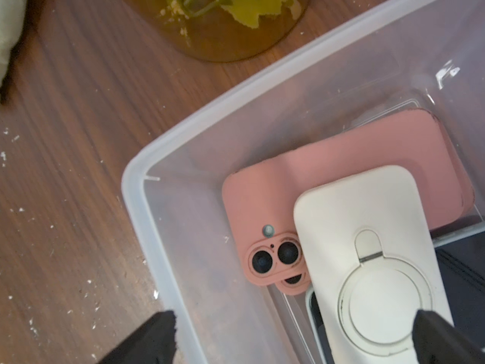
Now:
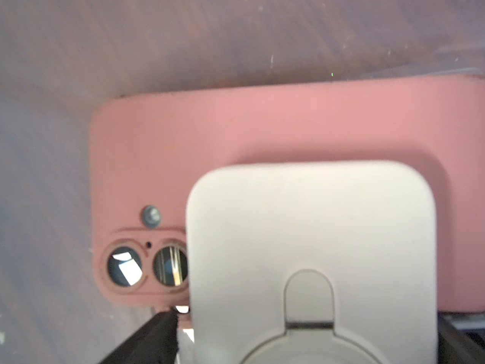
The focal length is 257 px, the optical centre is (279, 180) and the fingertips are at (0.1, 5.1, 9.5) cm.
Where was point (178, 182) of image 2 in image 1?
[278, 207]
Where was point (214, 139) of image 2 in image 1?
[292, 179]
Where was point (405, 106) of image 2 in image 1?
[384, 135]
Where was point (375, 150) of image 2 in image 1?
[377, 162]
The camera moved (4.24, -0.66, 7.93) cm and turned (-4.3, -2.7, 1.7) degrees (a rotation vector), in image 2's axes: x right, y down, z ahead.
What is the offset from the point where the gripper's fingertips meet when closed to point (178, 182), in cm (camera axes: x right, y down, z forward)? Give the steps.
Match in image 1: (278, 207)
Lens distortion: small
With the camera's turn undone = (278, 207) rotated by (4.3, 2.7, -1.7) degrees = (291, 187)
Disparity in x = 291 − 178 = 113 px
Pixels from centre = 291 − 279 = 12 px
Depth = (focal length × move right − pixels from centre × move ahead) ÷ disparity = (257 × 4.24 − 12 × 7.93) ÷ 113 = (1089.68 − 95.16) ÷ 113 = 994.52 ÷ 113 = 8.8 cm
Right of the camera = (x − centre x) × depth ÷ focal length = (178 − 279) × 8.8 ÷ 257 = -3.5 cm
Down from the camera = (y − centre y) × depth ÷ focal length = (182 − 180) × 8.8 ÷ 257 = 0.1 cm
Offset = (right, down, depth) − fingertips = (-3.5, 0.1, 8.8) − (0.1, 5.1, 9.5) = (-3.6, -5.0, -0.7) cm
Between the fingers? no
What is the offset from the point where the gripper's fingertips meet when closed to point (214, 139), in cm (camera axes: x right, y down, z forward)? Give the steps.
Match in image 1: (292, 179)
Lens distortion: small
With the camera's turn undone = (292, 179) rotated by (4.3, 2.7, -1.7) degrees = (304, 159)
Disparity in x = 304 − 214 = 90 px
Pixels from centre = 304 − 279 = 25 px
Depth = (focal length × move right − pixels from centre × move ahead) ÷ disparity = (257 × 4.24 − 25 × 7.93) ÷ 90 = (1089.68 − 198.25) ÷ 90 = 891.43 ÷ 90 = 9.9 cm
Right of the camera = (x − centre x) × depth ÷ focal length = (214 − 279) × 9.9 ÷ 257 = -2.5 cm
Down from the camera = (y − centre y) × depth ÷ focal length = (139 − 180) × 9.9 ÷ 257 = -1.6 cm
Offset = (right, down, depth) − fingertips = (-2.5, -1.6, 9.9) − (0.1, 5.1, 9.5) = (-2.6, -6.7, 0.4) cm
Between the fingers? no
